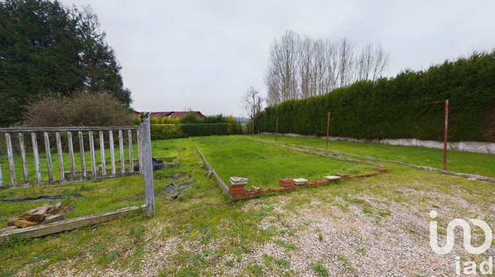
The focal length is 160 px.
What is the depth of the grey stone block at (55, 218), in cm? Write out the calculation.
Edges: (43, 222), (65, 216)
Real size ≈ 29.5 cm
Size in the image = √((65 − 43)² + (222 − 216)²) = 23 px
Depth = focal length × real size / size in the image = 160 × 29.5 / 23 = 205.2 cm
